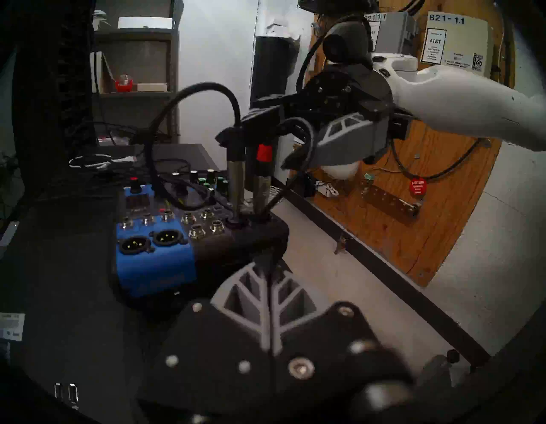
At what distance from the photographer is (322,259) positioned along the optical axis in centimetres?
121.6

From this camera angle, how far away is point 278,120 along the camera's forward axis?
0.211 metres

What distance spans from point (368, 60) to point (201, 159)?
0.400 meters

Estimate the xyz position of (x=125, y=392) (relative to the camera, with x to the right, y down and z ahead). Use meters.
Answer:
(-0.092, 0.114, 0.098)

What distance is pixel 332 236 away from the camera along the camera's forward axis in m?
1.409

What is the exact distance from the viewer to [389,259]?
1053mm

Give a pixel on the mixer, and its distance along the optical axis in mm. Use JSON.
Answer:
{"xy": [166, 252], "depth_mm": 142}

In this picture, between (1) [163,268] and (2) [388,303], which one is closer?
(1) [163,268]

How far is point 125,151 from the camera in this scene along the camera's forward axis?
46.7cm

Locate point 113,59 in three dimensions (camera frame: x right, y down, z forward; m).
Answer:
(-1.094, -1.037, 1.133)

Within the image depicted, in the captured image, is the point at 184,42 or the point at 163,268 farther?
the point at 184,42

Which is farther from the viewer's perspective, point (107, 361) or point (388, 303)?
point (388, 303)

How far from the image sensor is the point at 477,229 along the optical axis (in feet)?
2.210

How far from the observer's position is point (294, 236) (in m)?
1.373

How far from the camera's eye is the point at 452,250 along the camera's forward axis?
772mm

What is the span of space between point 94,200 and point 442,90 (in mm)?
488

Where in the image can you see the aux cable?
[237,180]

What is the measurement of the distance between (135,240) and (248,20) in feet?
6.512

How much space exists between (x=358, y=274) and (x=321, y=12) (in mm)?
1531
